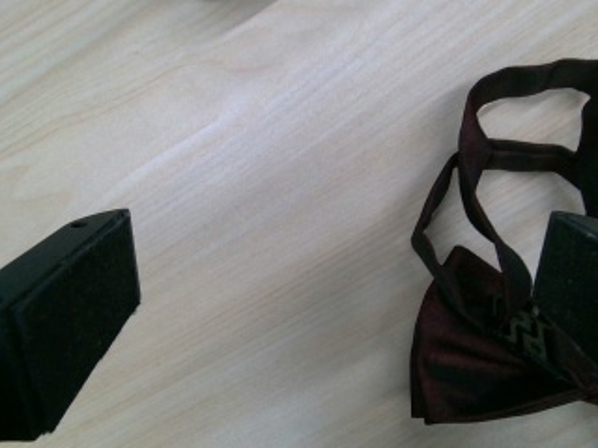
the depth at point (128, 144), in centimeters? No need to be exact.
17 cm

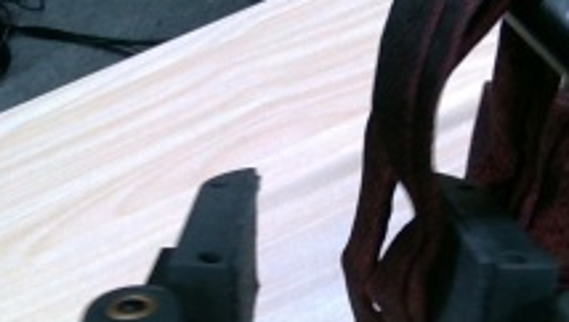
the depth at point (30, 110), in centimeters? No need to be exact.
37 cm

